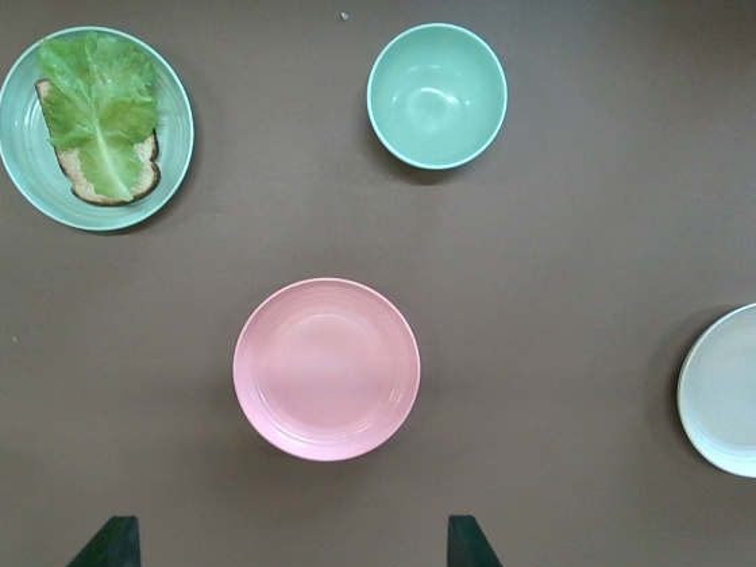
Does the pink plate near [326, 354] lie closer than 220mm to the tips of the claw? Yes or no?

No.

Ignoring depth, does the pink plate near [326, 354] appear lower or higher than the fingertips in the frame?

Higher.

